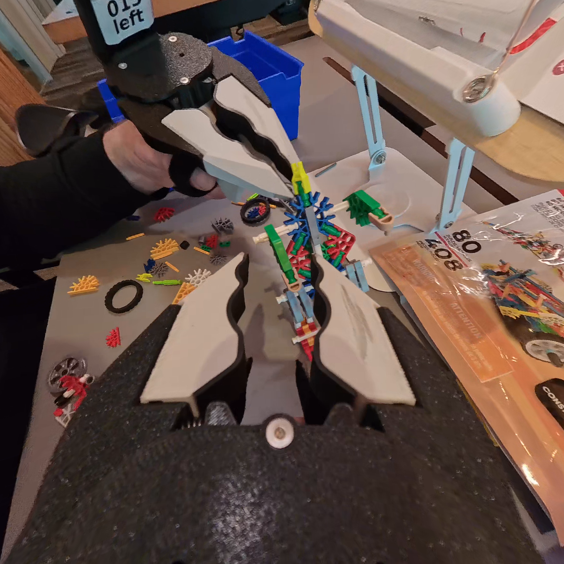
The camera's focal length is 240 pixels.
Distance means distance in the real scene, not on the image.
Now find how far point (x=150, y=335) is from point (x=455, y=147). ~221 mm.
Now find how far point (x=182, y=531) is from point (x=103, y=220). ~365 mm.
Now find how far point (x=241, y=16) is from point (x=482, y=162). ~692 mm.
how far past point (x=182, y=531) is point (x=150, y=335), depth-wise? ~41 mm.
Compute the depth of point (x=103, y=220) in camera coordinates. ~308 mm.
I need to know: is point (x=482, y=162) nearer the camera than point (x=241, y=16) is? Yes.
